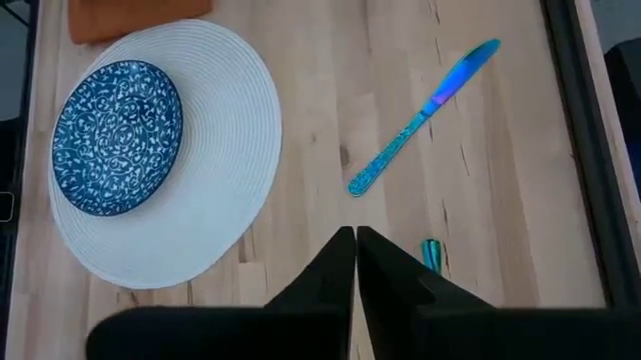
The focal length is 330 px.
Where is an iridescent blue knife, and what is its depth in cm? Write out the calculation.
Position in the image: (473, 61)
Opposite edges: (349, 192), (493, 39)
Apparent size = sqrt((493 - 349)**2 + (192 - 39)**2) = 210 px
Actual size ~ 22.7 cm
Distance = focal length * actual size / apparent size = 330 * 22.7 / 210 = 35.7 cm
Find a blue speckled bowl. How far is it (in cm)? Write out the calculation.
Position in the image: (118, 126)
Opposite edges: (81, 209), (153, 66)
Apparent size = sqrt((153 - 81)**2 + (209 - 66)**2) = 160 px
Actual size ~ 21.3 cm
Distance = focal length * actual size / apparent size = 330 * 21.3 / 160 = 43.9 cm
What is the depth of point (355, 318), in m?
0.337
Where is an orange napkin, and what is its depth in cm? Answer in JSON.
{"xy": [103, 19], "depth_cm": 48.5}
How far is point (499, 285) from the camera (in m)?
0.309
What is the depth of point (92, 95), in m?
0.462
